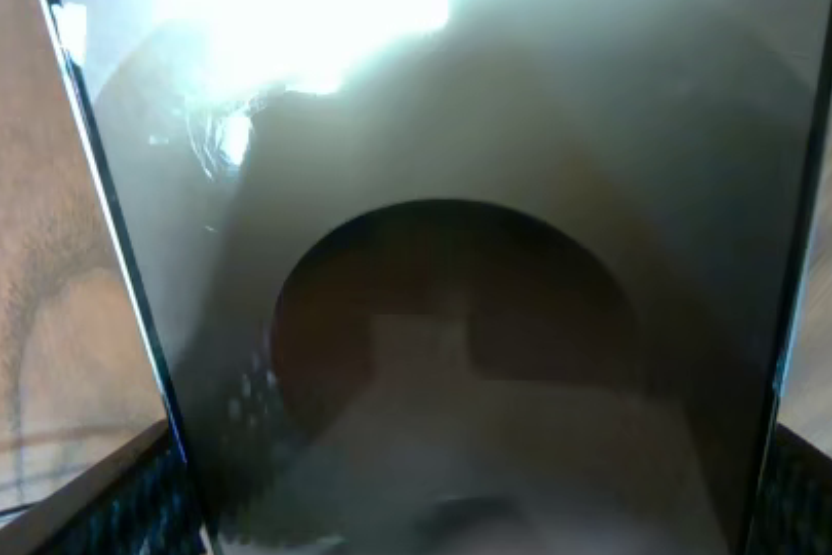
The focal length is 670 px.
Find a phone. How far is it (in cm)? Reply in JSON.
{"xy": [450, 118], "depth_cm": 7.0}
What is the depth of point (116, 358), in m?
0.252
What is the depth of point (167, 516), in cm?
7.8
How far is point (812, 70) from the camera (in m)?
0.067
